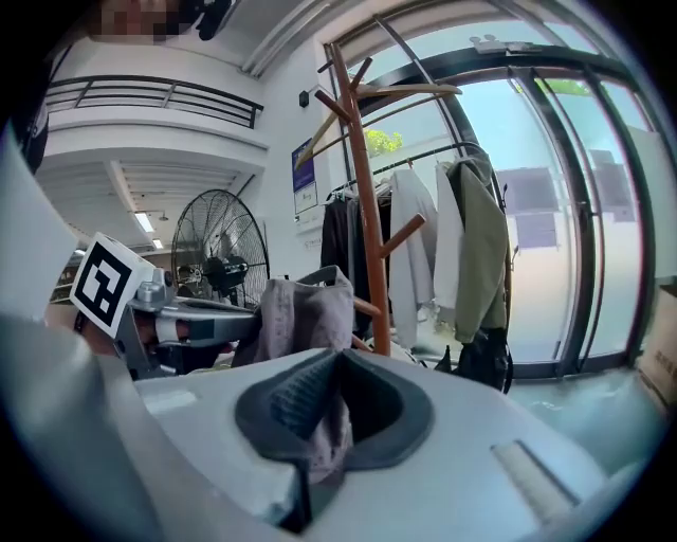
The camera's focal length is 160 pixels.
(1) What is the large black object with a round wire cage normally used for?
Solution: It is a fan, used to blow air around and keep people cool.
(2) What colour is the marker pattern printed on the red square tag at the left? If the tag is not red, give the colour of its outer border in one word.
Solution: White
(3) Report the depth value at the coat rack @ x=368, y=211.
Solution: The camera is 0.27 metres from the coat rack @ x=368, y=211.
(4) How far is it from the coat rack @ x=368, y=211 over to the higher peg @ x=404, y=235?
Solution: I'd say 0.08 metres.
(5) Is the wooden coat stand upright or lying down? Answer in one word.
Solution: Upright
